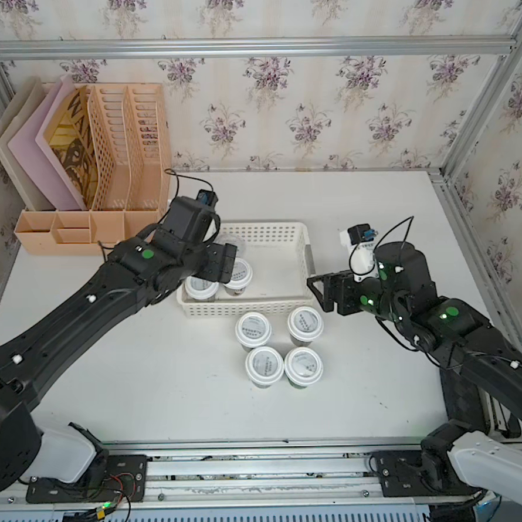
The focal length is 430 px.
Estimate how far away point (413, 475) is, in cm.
74.3
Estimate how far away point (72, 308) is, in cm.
48.4
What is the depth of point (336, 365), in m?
0.88
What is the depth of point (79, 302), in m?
0.49
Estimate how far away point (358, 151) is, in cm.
125.5
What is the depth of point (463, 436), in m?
0.66
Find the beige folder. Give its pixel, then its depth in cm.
(29, 190), 96.3 cm
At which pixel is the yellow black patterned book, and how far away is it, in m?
(80, 168), 1.033 m
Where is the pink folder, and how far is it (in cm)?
(46, 171), 93.5 cm
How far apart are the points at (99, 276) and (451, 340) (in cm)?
44.7
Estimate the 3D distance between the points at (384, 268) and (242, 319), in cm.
34.4
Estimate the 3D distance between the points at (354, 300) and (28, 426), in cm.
49.5
